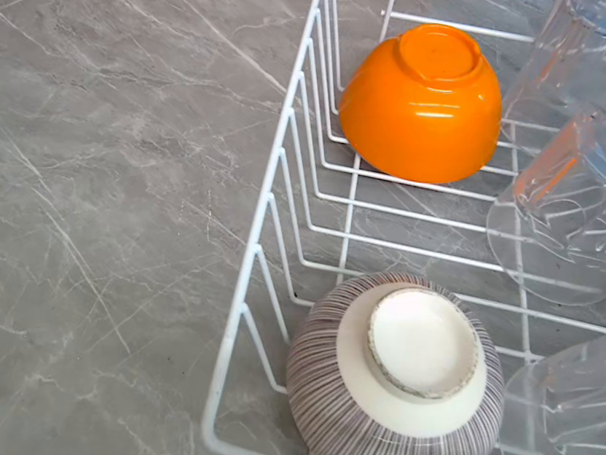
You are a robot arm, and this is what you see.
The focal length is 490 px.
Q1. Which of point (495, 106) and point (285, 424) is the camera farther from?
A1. Point (495, 106).

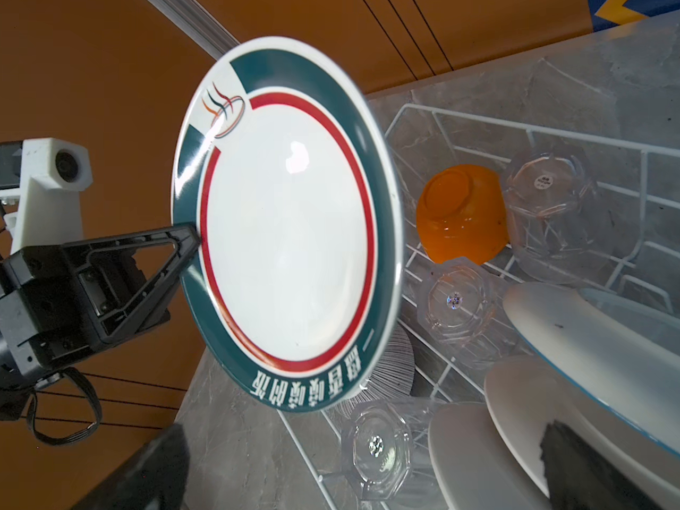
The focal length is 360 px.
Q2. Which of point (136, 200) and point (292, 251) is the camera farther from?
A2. Point (136, 200).

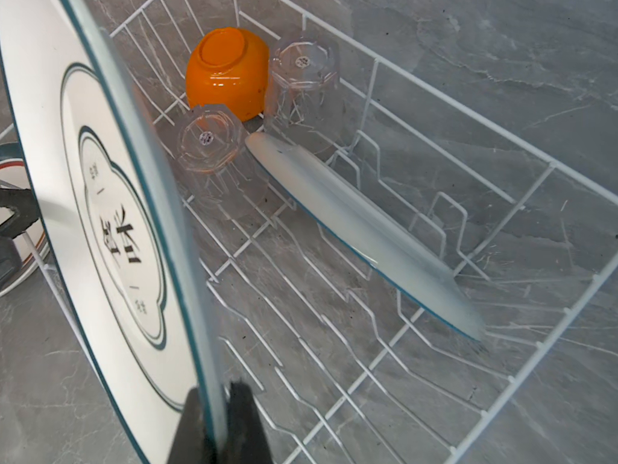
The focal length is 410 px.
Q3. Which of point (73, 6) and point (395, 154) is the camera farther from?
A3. Point (395, 154).

